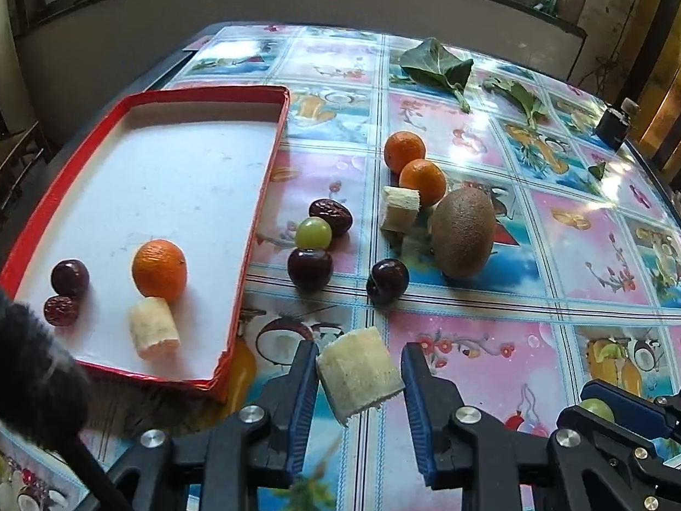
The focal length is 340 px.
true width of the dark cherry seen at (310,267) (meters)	0.025
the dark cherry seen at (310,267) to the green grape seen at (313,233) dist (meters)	0.027
